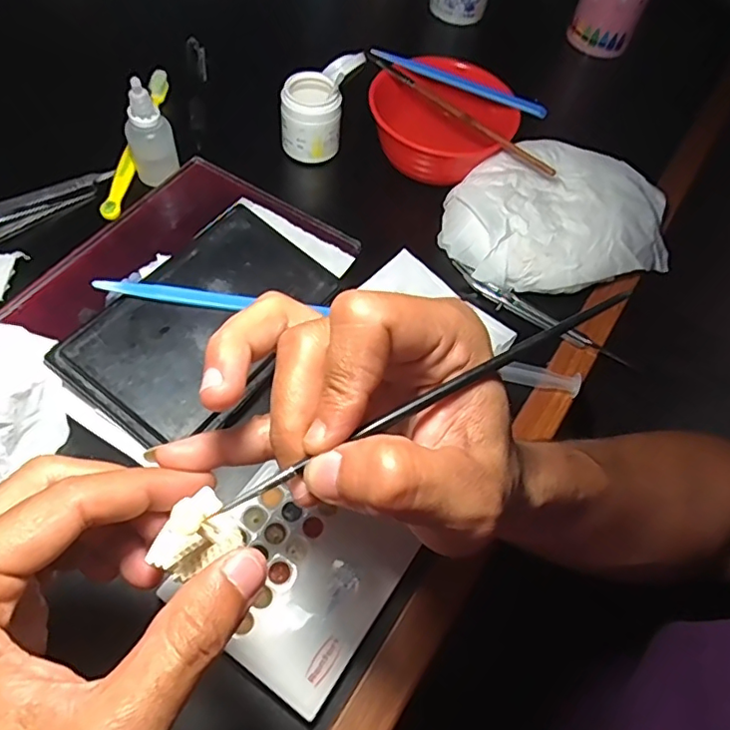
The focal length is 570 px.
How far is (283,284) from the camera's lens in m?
0.354

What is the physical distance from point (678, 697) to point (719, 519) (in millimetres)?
101

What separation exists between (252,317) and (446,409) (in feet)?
0.240

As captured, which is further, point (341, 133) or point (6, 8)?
point (6, 8)

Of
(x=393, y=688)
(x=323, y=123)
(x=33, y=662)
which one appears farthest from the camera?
(x=323, y=123)

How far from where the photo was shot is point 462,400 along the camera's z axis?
19.2 centimetres

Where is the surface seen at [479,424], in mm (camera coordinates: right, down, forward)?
(39, 20, 192)

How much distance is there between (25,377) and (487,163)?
12.99 inches

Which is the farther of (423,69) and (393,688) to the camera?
(423,69)

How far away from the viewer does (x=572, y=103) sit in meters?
0.632

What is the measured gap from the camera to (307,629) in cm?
26.7

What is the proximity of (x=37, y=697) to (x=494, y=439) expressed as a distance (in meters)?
0.150

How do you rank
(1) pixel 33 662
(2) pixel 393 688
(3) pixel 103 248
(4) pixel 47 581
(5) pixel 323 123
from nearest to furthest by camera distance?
(1) pixel 33 662 < (4) pixel 47 581 < (2) pixel 393 688 < (3) pixel 103 248 < (5) pixel 323 123

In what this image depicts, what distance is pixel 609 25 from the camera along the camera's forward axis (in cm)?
54.5

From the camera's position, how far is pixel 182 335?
320 mm

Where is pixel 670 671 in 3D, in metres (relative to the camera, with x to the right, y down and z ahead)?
(0.180, 0.180, 0.334)

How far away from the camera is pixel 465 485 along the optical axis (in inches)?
6.60

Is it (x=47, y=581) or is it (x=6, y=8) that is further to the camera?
(x=6, y=8)

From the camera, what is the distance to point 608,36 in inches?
21.71

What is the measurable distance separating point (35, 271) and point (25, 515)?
25.5 centimetres

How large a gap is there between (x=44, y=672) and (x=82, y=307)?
0.251m

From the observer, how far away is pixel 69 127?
566mm

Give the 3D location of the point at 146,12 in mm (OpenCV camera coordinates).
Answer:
(-224, -361, 581)
